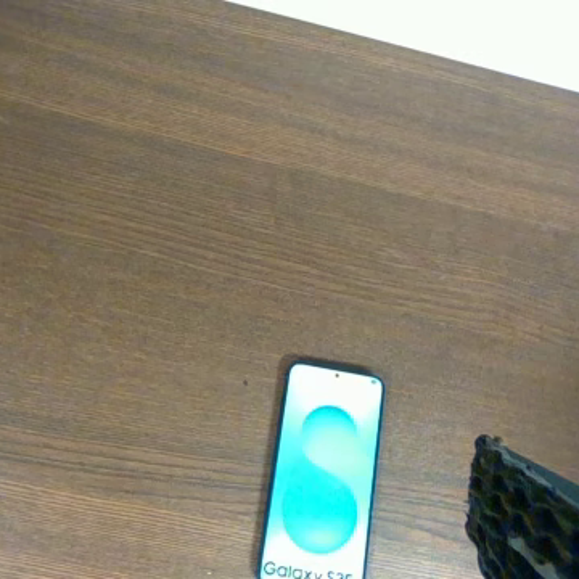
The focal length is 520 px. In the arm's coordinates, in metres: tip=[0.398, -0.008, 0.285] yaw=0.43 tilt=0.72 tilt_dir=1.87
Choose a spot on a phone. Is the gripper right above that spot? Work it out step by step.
Phone: at (330, 420)
Going straight down, the gripper lands at: (174, 439)
Gap right in the picture ≈ 0.115 m
Gap up in the picture ≈ 0.015 m
Picture right, in the arm's axes = (cos(yaw), sin(yaw)) = (cos(0.43), sin(0.43)) = (0.909, 0.417)
Picture up, in the arm's axes = (-sin(yaw), cos(yaw)) = (-0.417, 0.909)
Move = gap right × picture right + gap up × picture up = 0.115 × (0.909, 0.417) + 0.015 × (-0.417, 0.909) = (0.098, 0.062) m
Target = tip + move = (0.398, -0.008) + (0.098, 0.062) = (0.496, 0.054) m
Distance to move = √(0.098² + 0.062²) = 0.116 m
Lined up (within 0.02 m)? 0.116 ≥ 0.02, so no
